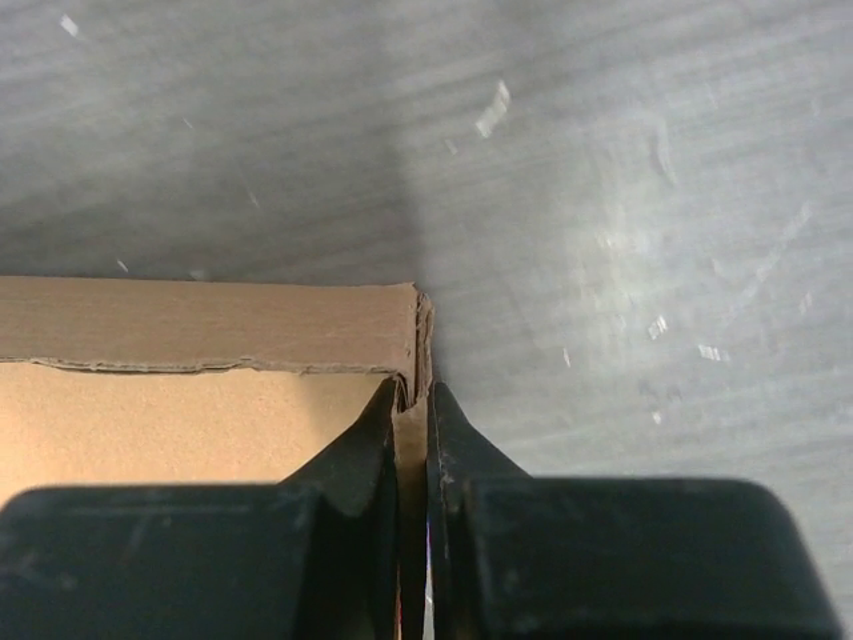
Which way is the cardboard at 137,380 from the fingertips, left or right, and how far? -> 8.0 centimeters left
